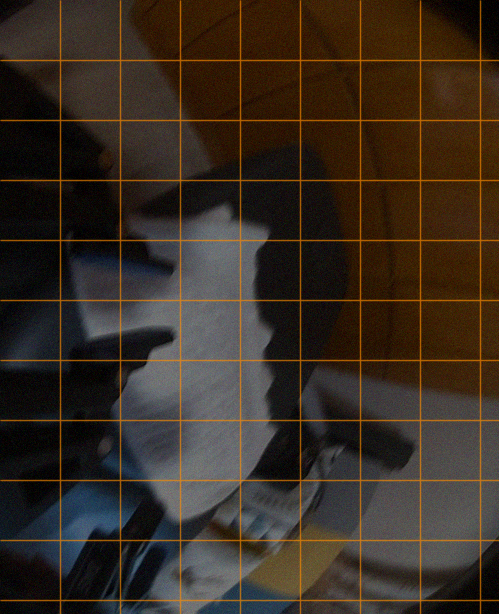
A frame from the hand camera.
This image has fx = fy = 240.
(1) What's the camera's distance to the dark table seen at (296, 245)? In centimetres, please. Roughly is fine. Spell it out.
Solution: Forty-eight centimetres
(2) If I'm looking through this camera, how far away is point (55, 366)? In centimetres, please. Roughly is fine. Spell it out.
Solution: Seventeen centimetres
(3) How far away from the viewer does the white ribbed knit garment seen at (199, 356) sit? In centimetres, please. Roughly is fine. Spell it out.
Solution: Twenty-six centimetres
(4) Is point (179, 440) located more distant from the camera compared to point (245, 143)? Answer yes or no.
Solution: No
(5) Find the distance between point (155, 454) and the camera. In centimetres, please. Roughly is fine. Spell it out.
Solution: Twenty-three centimetres
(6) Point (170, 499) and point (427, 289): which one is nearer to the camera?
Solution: Point (170, 499)
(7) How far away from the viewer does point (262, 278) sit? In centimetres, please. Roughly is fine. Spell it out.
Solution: Forty centimetres
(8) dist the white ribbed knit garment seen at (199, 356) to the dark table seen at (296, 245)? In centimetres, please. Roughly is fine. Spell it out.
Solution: Thirty-three centimetres
